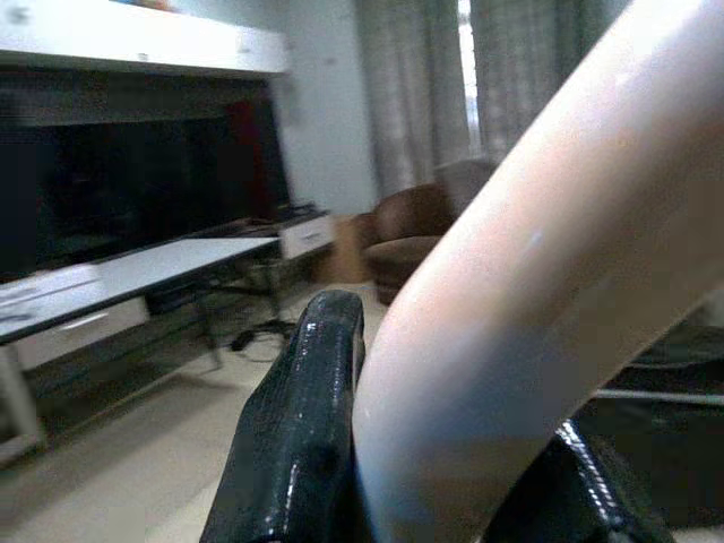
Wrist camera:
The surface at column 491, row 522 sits 6.2 centimeters from the camera.
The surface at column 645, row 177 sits 5.3 centimeters from the camera.
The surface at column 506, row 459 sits 5.8 centimeters from the camera.
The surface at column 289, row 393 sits 6.1 centimeters from the camera.
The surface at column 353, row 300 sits 9.5 centimeters from the camera.
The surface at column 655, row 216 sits 5.3 centimeters from the camera.
